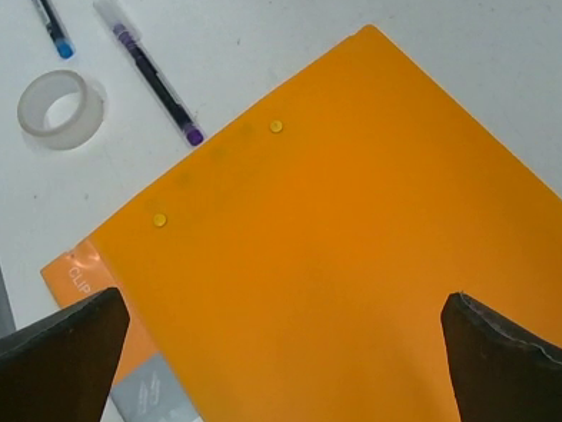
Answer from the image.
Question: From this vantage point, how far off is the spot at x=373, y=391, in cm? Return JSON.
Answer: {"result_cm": 27}

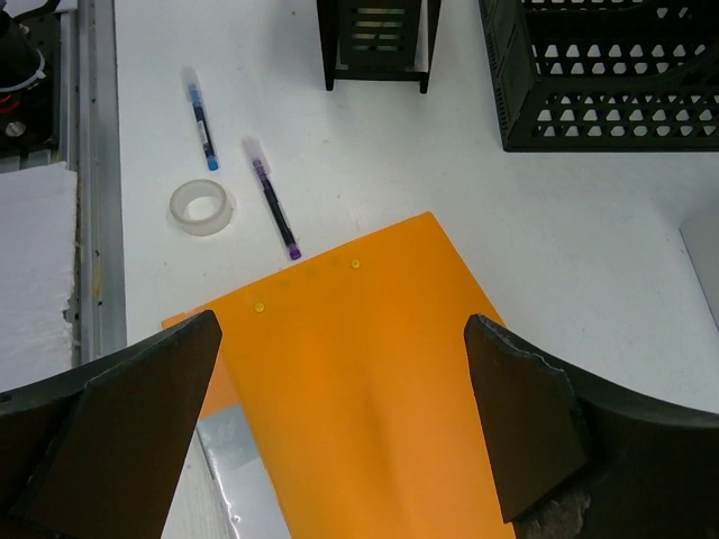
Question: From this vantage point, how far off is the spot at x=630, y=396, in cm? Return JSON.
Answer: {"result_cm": 8}

